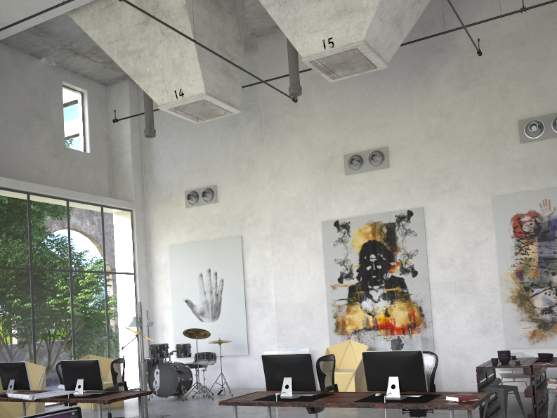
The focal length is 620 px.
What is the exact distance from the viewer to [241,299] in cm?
1547

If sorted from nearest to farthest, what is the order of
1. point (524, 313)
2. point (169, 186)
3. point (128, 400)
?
1. point (524, 313)
2. point (128, 400)
3. point (169, 186)

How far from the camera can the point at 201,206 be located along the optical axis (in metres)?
16.5

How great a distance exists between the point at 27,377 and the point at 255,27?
947 centimetres

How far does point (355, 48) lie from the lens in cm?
1021

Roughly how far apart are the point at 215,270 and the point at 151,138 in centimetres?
435

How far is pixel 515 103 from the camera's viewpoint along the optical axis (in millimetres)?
12481

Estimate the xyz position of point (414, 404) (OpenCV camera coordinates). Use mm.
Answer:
(1450, 2070, 6385)

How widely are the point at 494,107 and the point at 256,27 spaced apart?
5857mm

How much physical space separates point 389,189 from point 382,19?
428 cm

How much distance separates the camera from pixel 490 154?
1258 centimetres

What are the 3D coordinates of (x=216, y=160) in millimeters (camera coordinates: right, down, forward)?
(-1620, -1246, 16373)

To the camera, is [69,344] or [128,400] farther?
[69,344]

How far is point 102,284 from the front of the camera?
118 ft

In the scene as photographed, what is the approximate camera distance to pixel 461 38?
13.2 meters

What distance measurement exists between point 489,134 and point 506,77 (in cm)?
114

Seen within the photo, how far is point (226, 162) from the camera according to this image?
1621 centimetres

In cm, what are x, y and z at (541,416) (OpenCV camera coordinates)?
(384, 302, 876)

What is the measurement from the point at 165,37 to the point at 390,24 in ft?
13.2

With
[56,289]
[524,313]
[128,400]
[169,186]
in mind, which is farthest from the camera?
[56,289]

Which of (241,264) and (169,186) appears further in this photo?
(169,186)

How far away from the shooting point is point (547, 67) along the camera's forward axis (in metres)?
12.3

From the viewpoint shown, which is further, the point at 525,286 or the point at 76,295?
the point at 76,295
